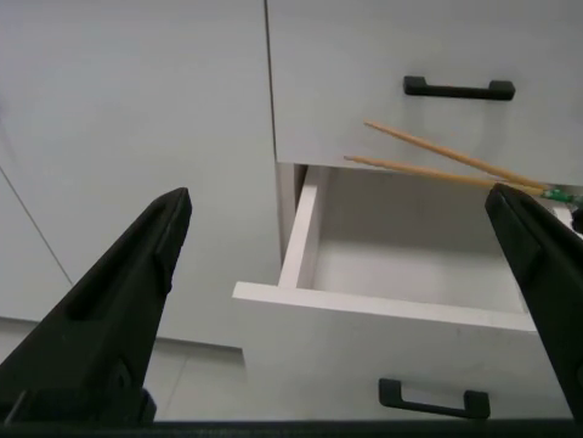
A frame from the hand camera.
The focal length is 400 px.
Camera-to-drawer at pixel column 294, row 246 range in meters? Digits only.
0.411

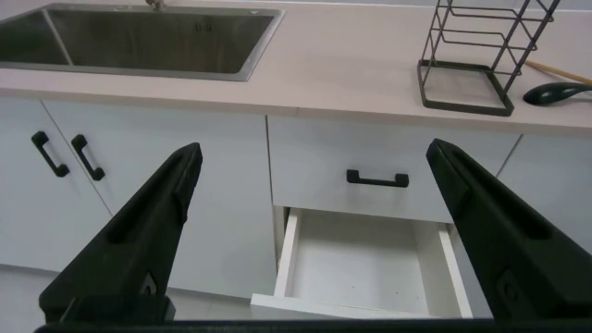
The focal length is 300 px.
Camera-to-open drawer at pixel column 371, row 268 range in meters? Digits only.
0.674

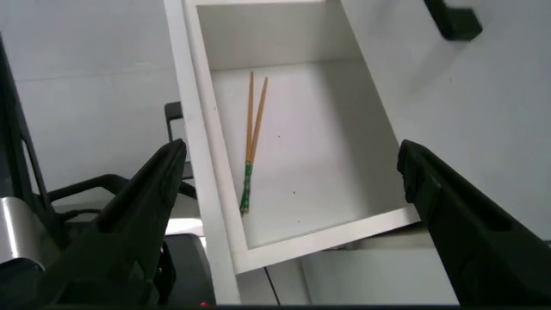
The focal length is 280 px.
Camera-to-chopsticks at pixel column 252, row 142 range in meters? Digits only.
0.423

